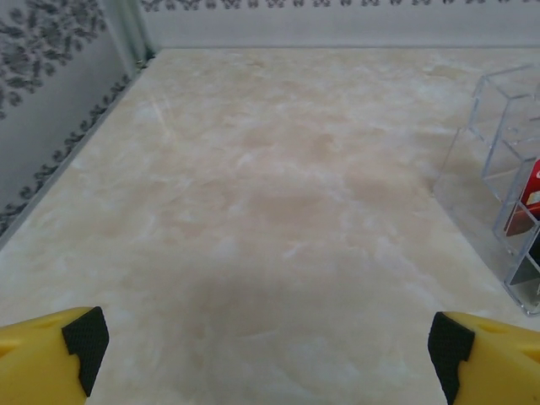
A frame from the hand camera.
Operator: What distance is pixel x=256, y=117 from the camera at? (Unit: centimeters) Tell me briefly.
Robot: Pixel x=256, y=117 is at a depth of 34.2 cm.
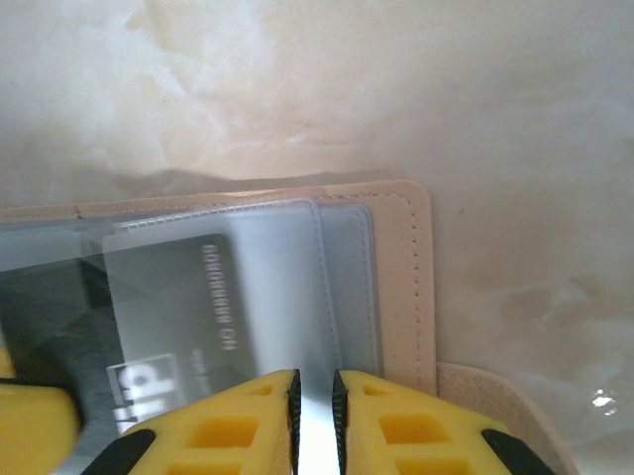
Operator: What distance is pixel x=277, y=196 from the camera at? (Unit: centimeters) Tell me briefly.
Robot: Pixel x=277, y=196 is at a depth of 9.4 cm.
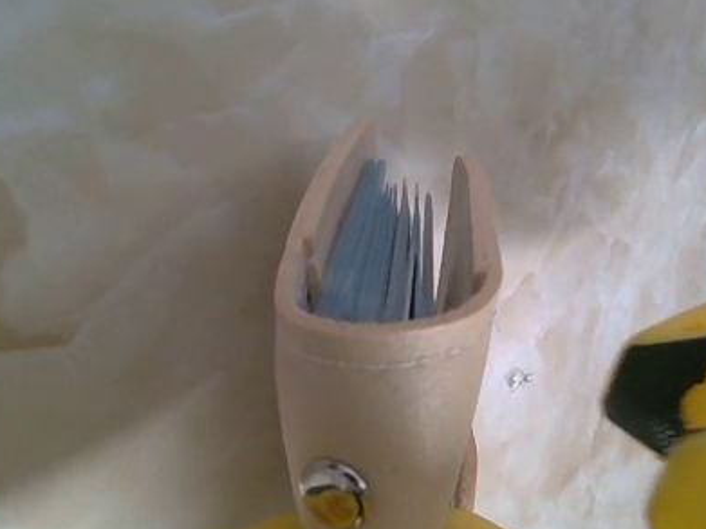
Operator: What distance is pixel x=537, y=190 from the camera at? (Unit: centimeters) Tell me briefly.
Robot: Pixel x=537, y=190 is at a depth of 19.2 cm.
